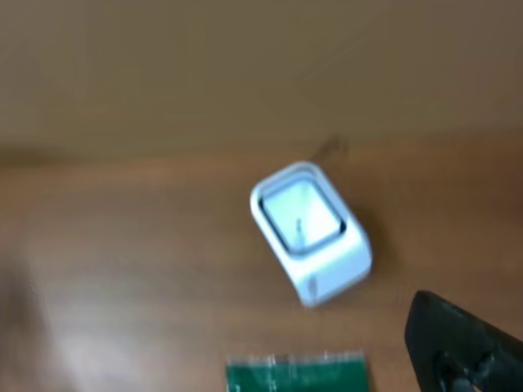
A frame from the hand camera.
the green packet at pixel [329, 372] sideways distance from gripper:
12 centimetres to the right.
